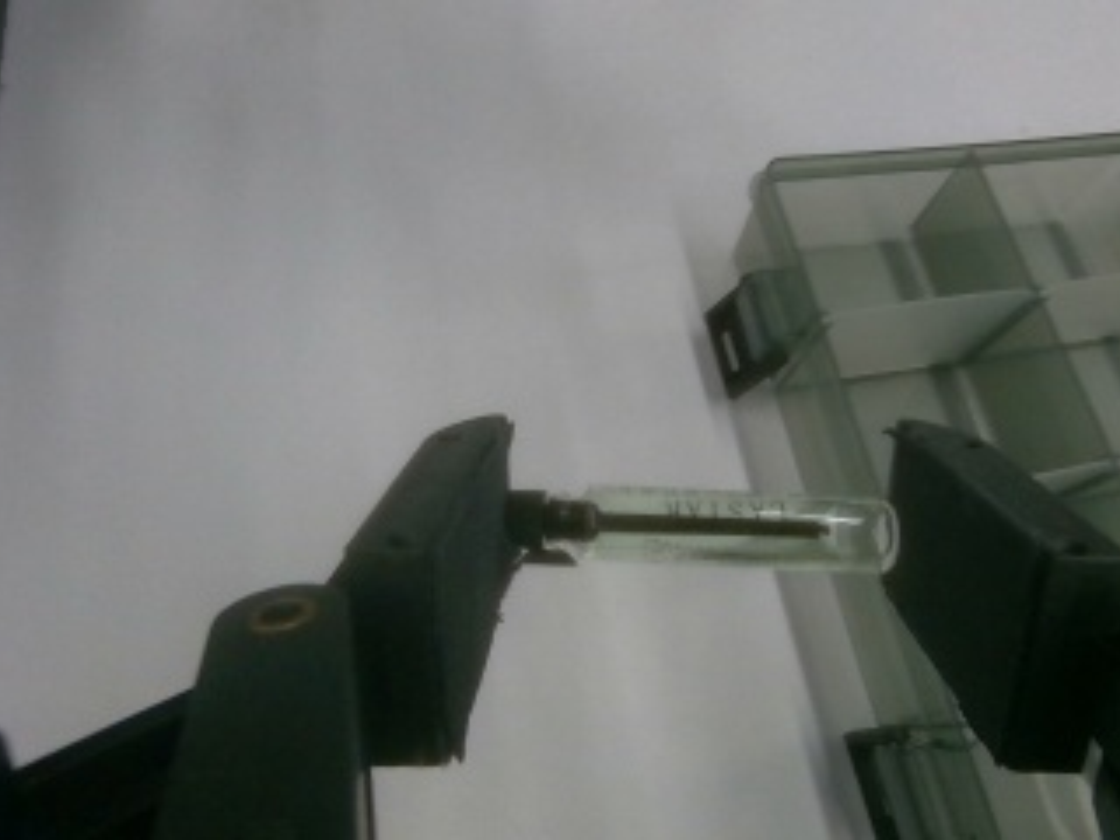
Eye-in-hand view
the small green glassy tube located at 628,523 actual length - 4.4 centimeters
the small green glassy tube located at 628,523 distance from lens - 8.5 centimeters
